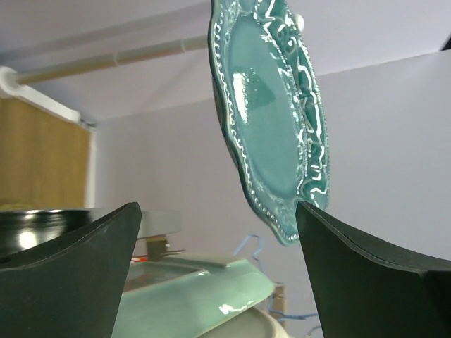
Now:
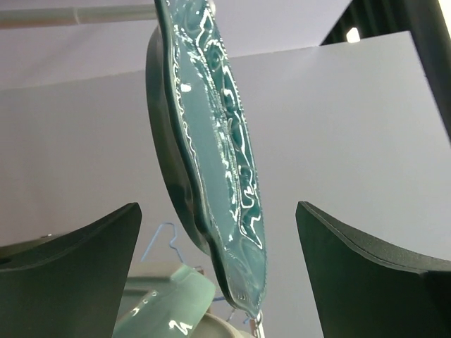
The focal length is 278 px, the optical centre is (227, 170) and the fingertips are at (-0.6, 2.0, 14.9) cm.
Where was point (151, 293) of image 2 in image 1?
[202, 271]
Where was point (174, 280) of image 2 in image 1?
[229, 268]
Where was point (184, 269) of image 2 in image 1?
[244, 262]
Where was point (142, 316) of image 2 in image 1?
[187, 286]
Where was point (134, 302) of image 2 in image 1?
[185, 275]
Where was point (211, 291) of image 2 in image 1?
[268, 288]
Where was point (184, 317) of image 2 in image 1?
[229, 300]
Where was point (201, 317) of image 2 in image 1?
[248, 307]
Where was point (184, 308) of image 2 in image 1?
[231, 292]
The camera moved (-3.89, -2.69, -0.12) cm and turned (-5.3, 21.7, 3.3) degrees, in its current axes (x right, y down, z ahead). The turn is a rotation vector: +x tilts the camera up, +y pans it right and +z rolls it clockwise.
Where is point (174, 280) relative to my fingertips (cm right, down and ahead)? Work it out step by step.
In image 1: (229, 268)
Lens distortion: small
With the camera's turn undone = (229, 268) rotated by (5.3, -21.7, -3.3) degrees = (126, 248)
Disparity in x = 126 - 174 = -48 px
Pixels from centre = 126 - 227 = -101 px
Depth = (focal length * move right - pixels from centre * move ahead) / disparity = (278 * (-3.89) - (-101) * (-0.12)) / (-48) = (-1081.42 - 12.12) / (-48) = -1093.54 / (-48) = 22.8 cm
Right of the camera = (x - centre x) * depth / focal length = (174 - 227) * 22.8 / 278 = -4.3 cm
Down from the camera = (y - centre y) * depth / focal length = (280 - 170) * 22.8 / 278 = 9.0 cm
From the fingertips = (right, down, depth) - fingertips = (-4.3, 9.0, 22.8) - (-0.6, 2.0, 14.9) = (-3.7, 7.0, 7.9) cm
Would the fingertips close on that exact spot? no
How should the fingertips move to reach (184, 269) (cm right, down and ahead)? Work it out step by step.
In image 1: (244, 262)
Lens distortion: small
With the camera's turn undone = (244, 262) rotated by (5.3, -21.7, -3.3) degrees = (141, 239)
Disparity in x = 141 - 184 = -43 px
Pixels from centre = 141 - 227 = -86 px
Depth = (focal length * move right - pixels from centre * move ahead) / disparity = (278 * (-3.89) - (-86) * (-0.12)) / (-43) = (-1081.42 - 10.32) / (-43) = -1091.74 / (-43) = 25.4 cm
Right of the camera = (x - centre x) * depth / focal length = (184 - 227) * 25.4 / 278 = -3.9 cm
Down from the camera = (y - centre y) * depth / focal length = (269 - 170) * 25.4 / 278 = 9.0 cm
From the fingertips = (right, down, depth) - fingertips = (-3.9, 9.0, 25.4) - (-0.6, 2.0, 14.9) = (-3.3, 7.0, 10.5) cm
Would the fingertips close on that exact spot? no
